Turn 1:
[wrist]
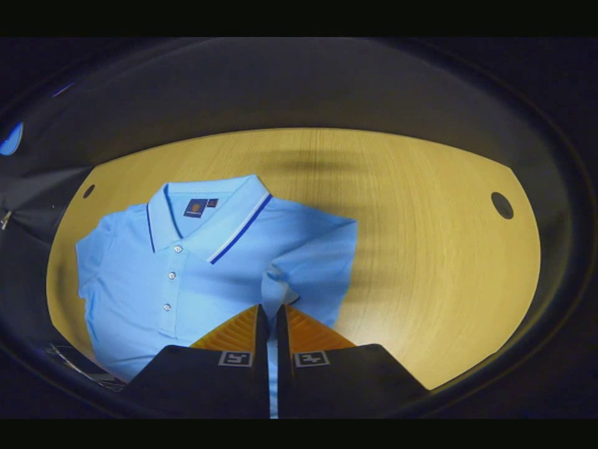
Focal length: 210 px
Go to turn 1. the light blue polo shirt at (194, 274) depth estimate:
7 inches.
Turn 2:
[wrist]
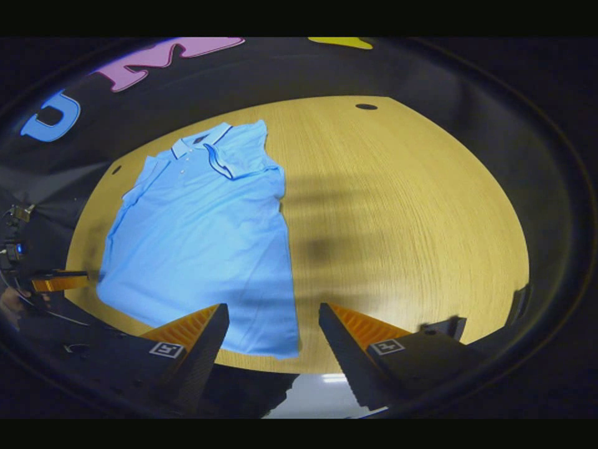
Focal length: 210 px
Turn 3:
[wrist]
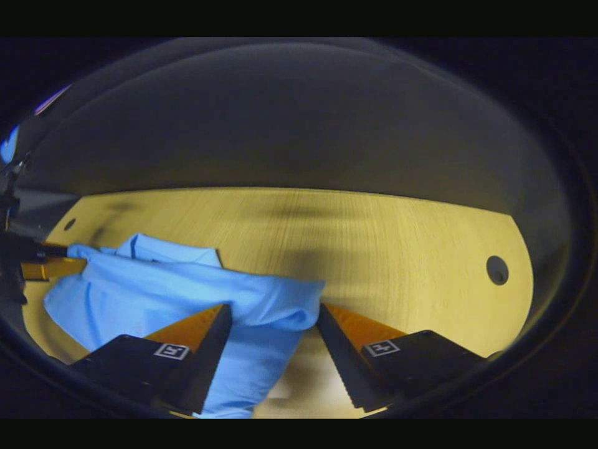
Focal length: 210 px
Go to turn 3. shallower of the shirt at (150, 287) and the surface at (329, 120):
The shirt at (150, 287).
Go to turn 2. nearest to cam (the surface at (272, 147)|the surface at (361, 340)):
The surface at (361, 340).
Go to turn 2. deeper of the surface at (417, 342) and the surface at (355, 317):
The surface at (355, 317).
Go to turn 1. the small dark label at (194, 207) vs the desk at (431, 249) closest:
The desk.
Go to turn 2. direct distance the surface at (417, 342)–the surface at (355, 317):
2 inches.
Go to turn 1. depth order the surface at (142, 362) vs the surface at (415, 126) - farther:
The surface at (415, 126).
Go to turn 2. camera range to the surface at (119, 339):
2 inches.
